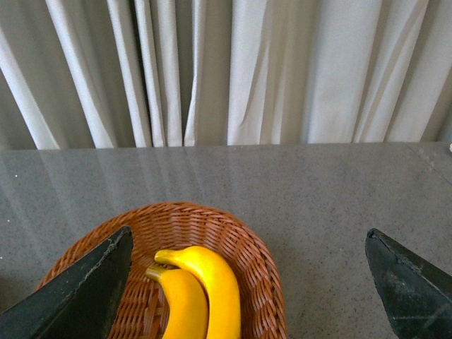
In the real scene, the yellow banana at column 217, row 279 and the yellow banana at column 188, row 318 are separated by 5 centimetres, point to point.
